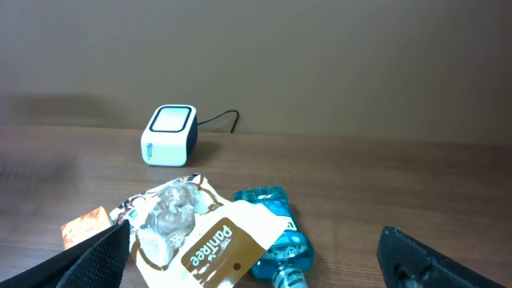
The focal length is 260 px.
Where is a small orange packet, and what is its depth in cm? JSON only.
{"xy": [85, 227], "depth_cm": 30.2}
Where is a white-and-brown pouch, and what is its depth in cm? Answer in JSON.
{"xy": [207, 240], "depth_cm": 28.8}
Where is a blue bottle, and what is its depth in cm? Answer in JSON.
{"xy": [294, 247], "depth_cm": 28.0}
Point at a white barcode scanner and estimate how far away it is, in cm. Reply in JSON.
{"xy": [169, 134], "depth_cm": 48.5}
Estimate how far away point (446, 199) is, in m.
0.41
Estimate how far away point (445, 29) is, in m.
0.49
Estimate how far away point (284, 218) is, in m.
0.31
